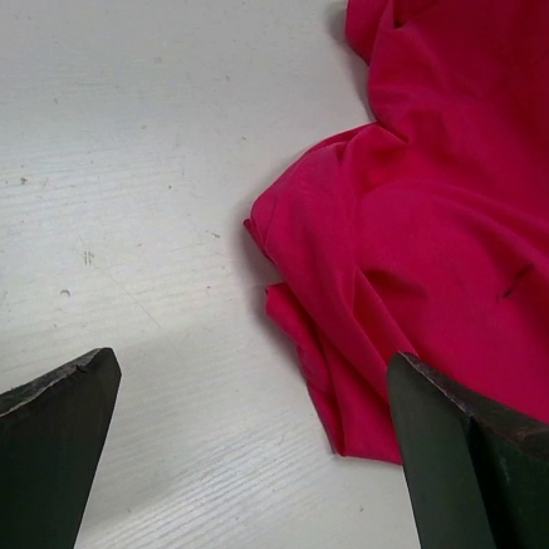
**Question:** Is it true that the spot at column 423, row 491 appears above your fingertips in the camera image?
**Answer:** No

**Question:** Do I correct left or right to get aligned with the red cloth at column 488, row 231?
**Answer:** Right

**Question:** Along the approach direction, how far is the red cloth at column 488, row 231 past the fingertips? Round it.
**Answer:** 14 cm

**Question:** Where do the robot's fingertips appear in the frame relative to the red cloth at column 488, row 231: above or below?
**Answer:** Below

